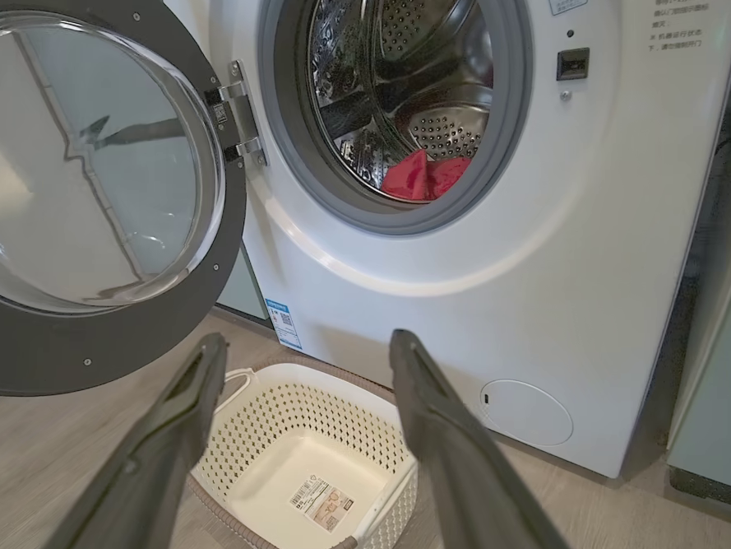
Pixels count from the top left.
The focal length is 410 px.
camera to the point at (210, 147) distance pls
51.5 centimeters
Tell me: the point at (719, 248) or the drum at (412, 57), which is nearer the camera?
the point at (719, 248)
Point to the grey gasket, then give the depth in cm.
(281, 106), 52.0 centimeters
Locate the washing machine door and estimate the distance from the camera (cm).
(26, 345), 42.0 centimeters
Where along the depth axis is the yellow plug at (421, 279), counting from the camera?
This photo doesn't show any yellow plug.
